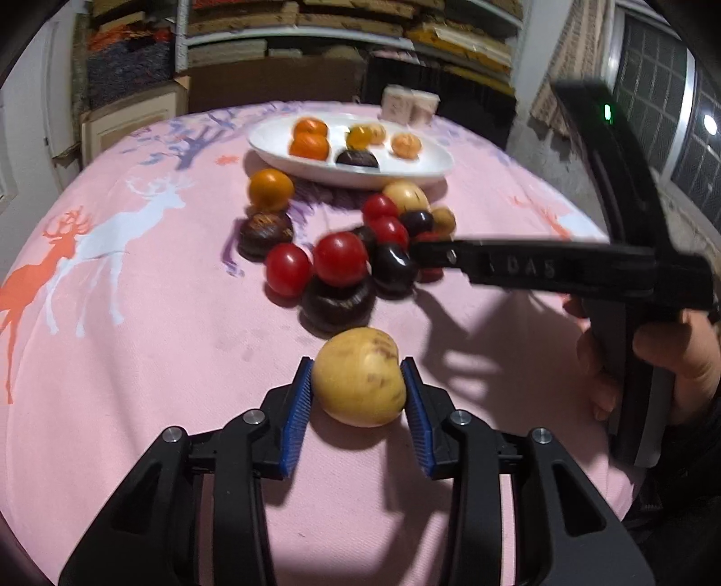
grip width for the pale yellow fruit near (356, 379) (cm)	3
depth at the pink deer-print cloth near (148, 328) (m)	0.13
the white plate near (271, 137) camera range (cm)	31
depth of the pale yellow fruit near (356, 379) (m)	0.09
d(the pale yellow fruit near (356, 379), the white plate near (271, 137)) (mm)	343
